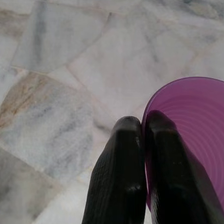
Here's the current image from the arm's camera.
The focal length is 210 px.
1. The purple cup at (215, 145) and the point at (35, 208): which one is nearer to the camera?
the purple cup at (215, 145)
2. The point at (113, 37) and the point at (195, 107): which one is nearer to the camera?
the point at (195, 107)
3. Depth of the point at (146, 21) from the viewer? Round it. Say it as you would aloud.
eighty-two centimetres
4. How far is the point at (61, 67) from where the picture was taken? Round it. Say it as you would aloud.
eighty-five centimetres
